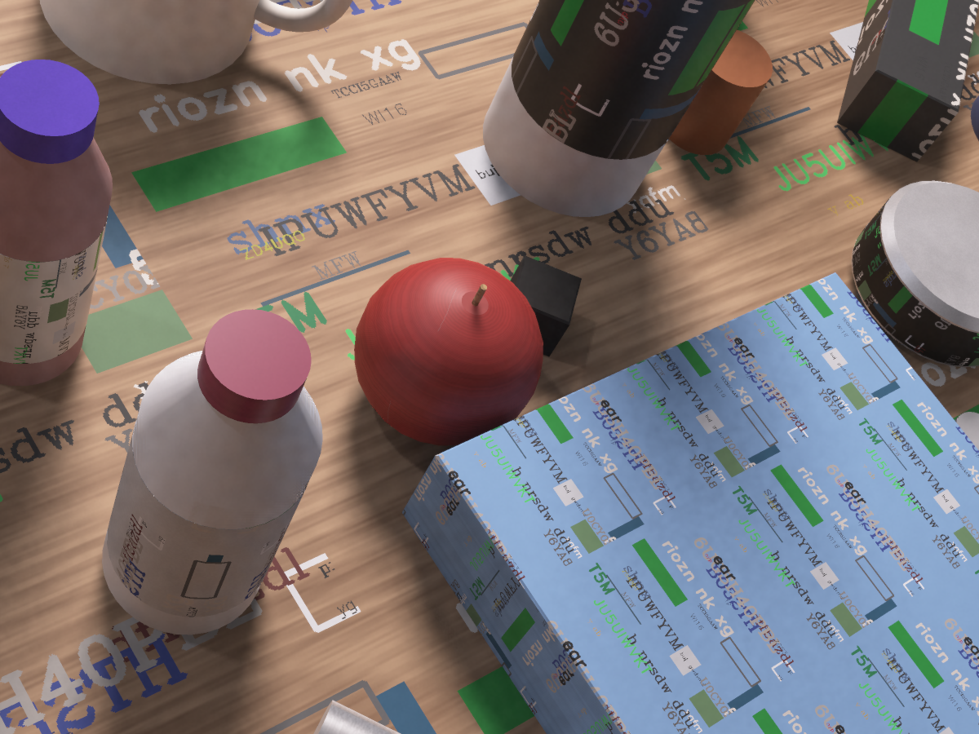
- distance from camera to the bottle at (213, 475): 45 cm.
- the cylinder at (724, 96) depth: 71 cm.
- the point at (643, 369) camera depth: 60 cm.
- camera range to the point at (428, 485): 56 cm.
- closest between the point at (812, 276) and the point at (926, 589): The point at (926, 589).
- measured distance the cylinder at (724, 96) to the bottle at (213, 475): 35 cm.
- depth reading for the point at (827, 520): 59 cm.
